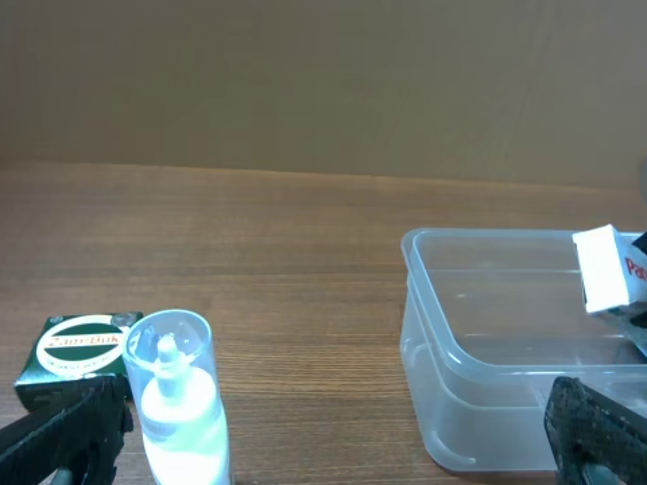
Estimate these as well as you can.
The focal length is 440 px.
The picture puts the point at (x=495, y=33) at a depth of 520 millimetres.
The depth at the point at (x=0, y=298) is 368 millimetres.
Judging by eye, the point at (x=426, y=202) is 560 millimetres from the camera.
Checking the point at (x=140, y=445) against the point at (x=494, y=271), the one with less depth is the point at (x=140, y=445).
